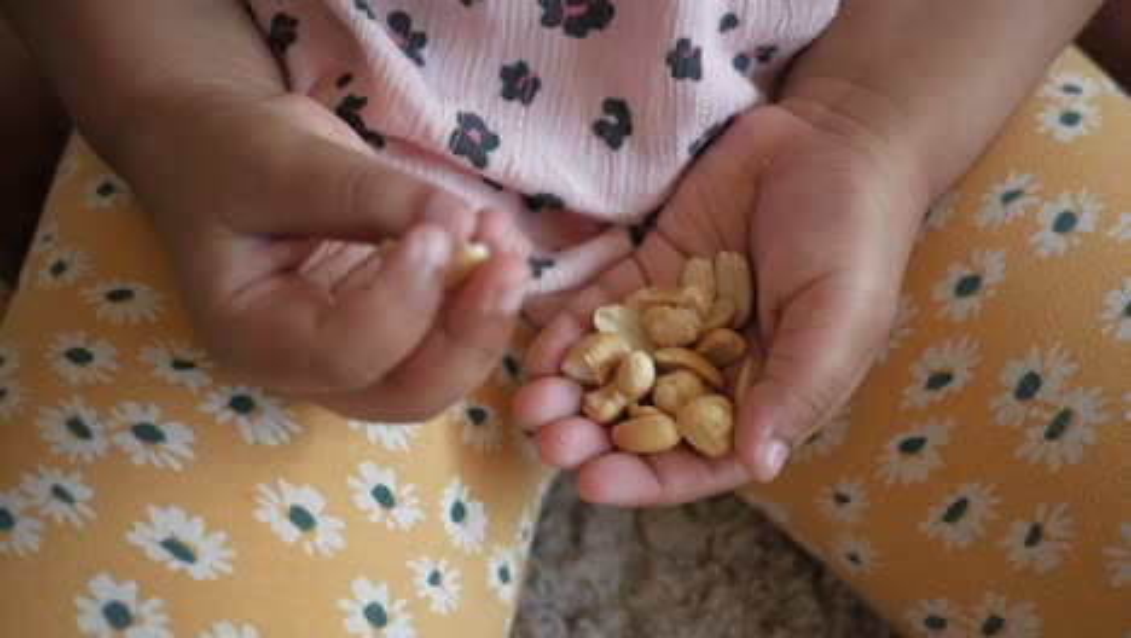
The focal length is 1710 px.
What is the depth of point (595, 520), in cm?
46.4
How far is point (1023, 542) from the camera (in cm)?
38.0
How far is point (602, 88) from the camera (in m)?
0.391
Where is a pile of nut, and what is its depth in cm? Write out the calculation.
Pixel: (677, 356)
Opposite edges: (612, 438), (747, 264)
Span in the image = sqrt((747 - 612)**2 + (438 - 264)**2) = 220 px
Real span ~ 4.8 cm
Distance from the camera = focal length * real span / span in the image = 1710 * 4.8 / 220 = 37.3 cm
